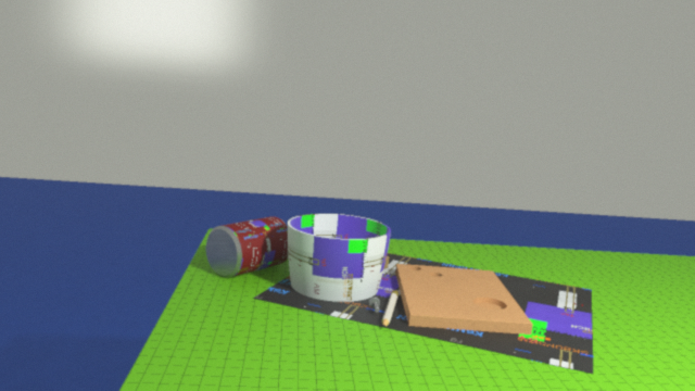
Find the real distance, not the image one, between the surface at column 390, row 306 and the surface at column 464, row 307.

around 94 millimetres

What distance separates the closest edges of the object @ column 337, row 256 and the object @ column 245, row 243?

around 22 millimetres

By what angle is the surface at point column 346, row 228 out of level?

around 86 deg

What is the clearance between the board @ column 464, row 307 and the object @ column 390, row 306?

around 5 millimetres

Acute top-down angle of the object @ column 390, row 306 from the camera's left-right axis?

around 80 deg

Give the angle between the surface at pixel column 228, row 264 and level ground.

around 90 deg

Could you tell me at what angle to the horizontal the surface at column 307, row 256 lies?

around 84 deg

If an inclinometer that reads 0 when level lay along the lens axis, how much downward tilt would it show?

around 11 deg

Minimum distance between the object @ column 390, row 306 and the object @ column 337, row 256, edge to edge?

around 20 millimetres

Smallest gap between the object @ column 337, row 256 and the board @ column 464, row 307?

around 29 millimetres

